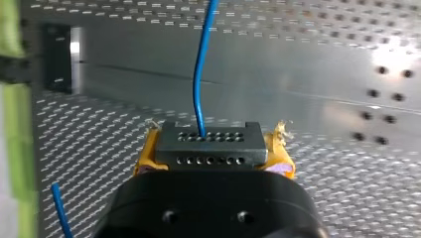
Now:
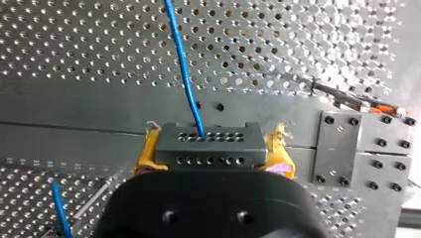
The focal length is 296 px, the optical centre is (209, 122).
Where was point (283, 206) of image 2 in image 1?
on the gripper
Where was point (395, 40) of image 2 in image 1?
out of view
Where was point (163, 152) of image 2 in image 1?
on the gripper
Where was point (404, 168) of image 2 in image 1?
out of view
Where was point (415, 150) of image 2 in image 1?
out of view
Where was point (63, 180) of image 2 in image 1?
hidden
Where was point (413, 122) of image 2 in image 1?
out of view
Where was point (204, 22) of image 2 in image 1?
out of view
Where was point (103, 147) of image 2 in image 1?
[266, 107]
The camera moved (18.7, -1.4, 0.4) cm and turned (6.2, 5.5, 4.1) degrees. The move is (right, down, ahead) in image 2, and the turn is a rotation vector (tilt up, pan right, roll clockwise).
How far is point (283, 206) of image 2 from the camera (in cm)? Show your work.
Match in image 1: it moves with the camera, so can't triangulate
Estimated depth ≈ 7.5 cm
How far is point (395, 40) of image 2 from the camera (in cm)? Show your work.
Match in image 1: out of view, so can't triangulate
Estimated depth ≈ 35.8 cm
